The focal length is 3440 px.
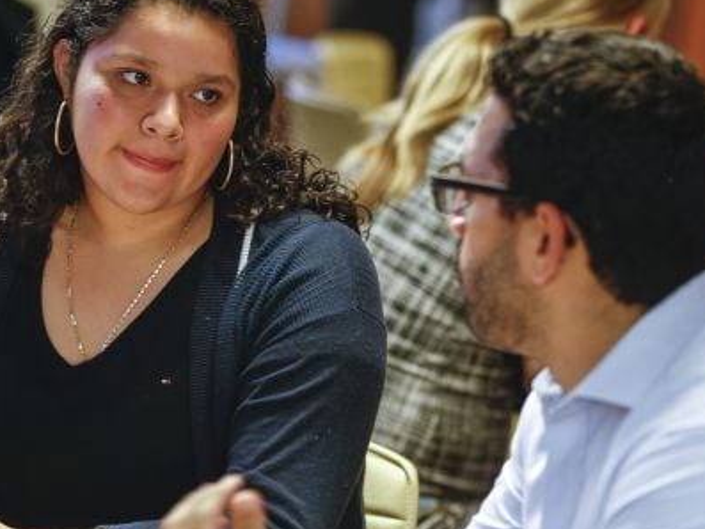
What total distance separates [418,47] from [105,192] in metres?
15.4

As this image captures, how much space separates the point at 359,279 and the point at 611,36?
111 cm

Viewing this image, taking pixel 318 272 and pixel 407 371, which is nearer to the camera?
pixel 318 272

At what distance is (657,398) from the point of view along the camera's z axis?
2.95m

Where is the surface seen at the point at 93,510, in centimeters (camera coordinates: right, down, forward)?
(-31, 29, 409)

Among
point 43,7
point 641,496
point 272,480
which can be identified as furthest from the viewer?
point 43,7

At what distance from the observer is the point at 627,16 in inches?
233

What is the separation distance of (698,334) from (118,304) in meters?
1.26

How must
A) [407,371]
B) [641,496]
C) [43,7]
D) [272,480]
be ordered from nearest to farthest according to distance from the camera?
[641,496] < [272,480] < [407,371] < [43,7]

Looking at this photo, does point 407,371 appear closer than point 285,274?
No

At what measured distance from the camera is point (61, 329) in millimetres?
4112

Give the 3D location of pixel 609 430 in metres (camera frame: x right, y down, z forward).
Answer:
(0.23, 0.15, 3.05)

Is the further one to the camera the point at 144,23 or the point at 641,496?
the point at 144,23

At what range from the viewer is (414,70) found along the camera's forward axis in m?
5.98

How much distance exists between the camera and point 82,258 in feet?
13.8

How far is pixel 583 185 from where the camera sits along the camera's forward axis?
2.92 metres

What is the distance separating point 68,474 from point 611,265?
126cm

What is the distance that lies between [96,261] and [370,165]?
67.0 inches

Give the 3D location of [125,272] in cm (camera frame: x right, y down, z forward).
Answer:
(-27, 1, 416)

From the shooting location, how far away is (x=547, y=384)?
319cm

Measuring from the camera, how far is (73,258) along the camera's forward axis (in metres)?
4.21

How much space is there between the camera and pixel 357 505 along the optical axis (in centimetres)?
413

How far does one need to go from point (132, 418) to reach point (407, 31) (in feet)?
41.9
